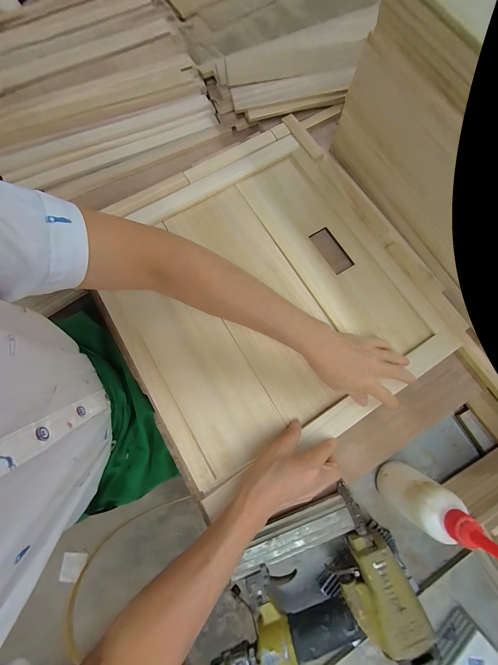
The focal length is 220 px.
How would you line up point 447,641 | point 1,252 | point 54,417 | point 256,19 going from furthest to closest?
1. point 256,19
2. point 447,641
3. point 54,417
4. point 1,252

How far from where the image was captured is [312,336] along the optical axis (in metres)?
0.266

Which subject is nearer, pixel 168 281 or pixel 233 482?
pixel 168 281

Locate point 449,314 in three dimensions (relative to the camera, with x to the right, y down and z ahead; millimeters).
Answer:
(329, -30, 365)

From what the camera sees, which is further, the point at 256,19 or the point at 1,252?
the point at 256,19

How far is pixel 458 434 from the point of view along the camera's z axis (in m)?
0.356

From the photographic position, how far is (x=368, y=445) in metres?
0.341

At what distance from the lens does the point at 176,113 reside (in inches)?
17.42

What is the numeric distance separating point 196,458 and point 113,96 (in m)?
0.664

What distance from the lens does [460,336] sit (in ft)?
1.166

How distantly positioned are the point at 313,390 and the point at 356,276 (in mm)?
209

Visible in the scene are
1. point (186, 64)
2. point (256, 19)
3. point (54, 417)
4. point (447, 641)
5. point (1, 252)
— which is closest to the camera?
point (1, 252)

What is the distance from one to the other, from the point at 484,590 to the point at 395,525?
5.33 inches

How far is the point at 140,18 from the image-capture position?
0.474 meters

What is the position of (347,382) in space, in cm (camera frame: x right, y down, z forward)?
(12.6, 6.4, 28.6)

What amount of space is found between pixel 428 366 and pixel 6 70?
972mm

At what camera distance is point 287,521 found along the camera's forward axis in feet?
1.002

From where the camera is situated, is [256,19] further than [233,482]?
Yes

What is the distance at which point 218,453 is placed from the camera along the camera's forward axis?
332 mm

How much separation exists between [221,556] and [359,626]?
18.9cm

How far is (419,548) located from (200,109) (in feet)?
2.776

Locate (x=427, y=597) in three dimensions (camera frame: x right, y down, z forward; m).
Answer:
(0.243, 0.361, 0.304)

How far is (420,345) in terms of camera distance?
1.169 feet
